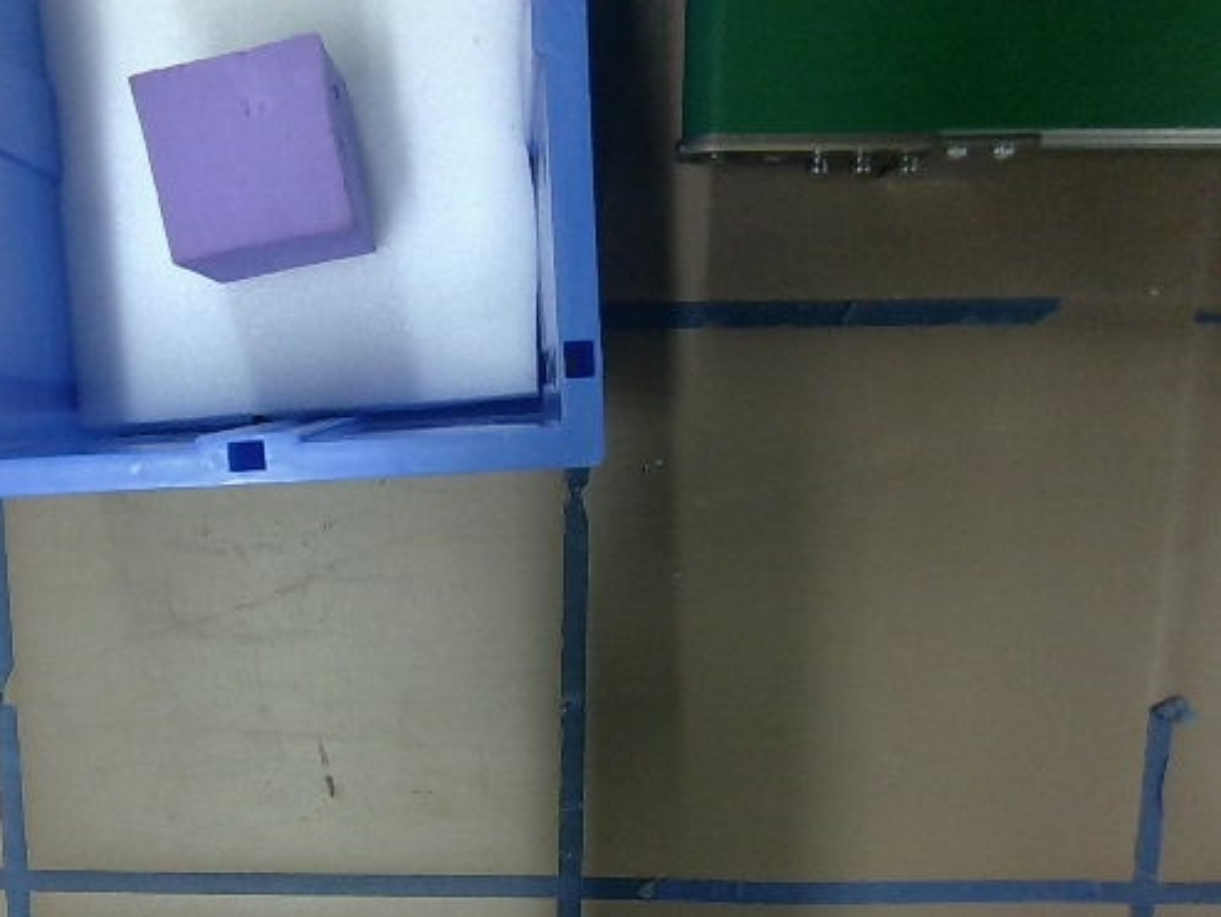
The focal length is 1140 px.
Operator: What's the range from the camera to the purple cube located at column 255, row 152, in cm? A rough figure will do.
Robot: 36 cm
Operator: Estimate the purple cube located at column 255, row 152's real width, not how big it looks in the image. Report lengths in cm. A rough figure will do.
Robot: 7 cm
